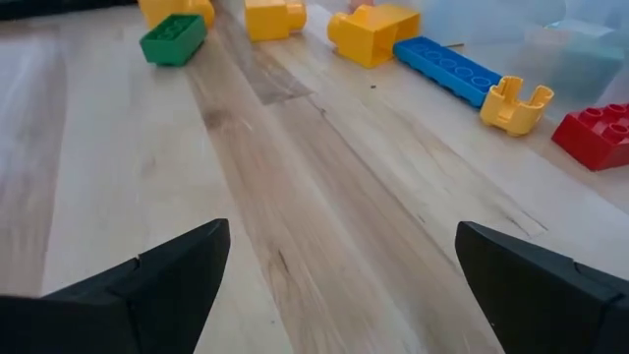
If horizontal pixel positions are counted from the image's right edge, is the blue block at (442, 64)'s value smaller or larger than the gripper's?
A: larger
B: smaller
B
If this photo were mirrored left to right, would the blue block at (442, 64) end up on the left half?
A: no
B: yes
B
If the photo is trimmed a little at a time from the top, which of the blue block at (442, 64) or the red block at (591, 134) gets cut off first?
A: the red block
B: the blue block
B
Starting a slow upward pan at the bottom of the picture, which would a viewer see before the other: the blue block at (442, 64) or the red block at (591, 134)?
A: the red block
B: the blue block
A
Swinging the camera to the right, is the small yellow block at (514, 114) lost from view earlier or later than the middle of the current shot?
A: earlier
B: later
B
